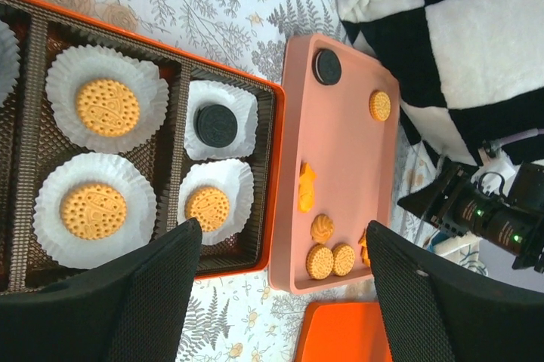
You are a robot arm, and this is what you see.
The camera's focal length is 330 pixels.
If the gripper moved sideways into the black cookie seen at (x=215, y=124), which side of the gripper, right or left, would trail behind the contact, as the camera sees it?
right

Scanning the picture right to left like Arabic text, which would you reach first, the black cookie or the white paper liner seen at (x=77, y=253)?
the black cookie

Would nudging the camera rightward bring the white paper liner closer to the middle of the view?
no

